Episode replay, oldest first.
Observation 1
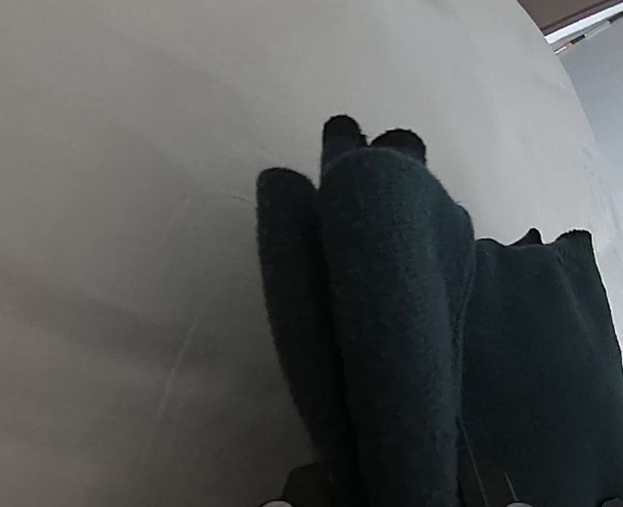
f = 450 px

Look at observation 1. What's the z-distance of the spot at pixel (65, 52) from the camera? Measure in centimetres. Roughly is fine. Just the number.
16

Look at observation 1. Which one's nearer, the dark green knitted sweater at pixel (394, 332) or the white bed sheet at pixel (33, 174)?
dark green knitted sweater

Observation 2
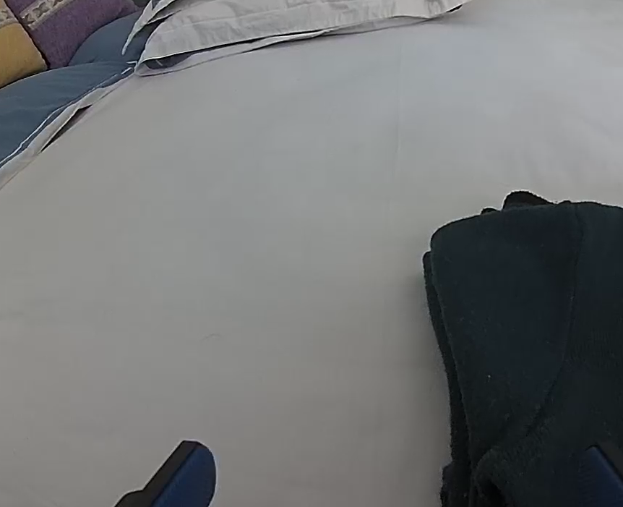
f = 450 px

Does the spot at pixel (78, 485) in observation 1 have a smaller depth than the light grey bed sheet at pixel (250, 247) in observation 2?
Yes

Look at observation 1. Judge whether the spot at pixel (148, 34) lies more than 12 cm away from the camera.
Yes

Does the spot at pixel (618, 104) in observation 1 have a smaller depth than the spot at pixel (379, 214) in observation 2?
No

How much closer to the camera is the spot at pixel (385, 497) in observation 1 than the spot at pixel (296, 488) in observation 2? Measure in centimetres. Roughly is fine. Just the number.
11

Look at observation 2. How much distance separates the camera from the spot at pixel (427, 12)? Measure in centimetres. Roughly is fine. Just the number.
72

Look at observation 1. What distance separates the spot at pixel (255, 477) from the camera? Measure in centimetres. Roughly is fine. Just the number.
16

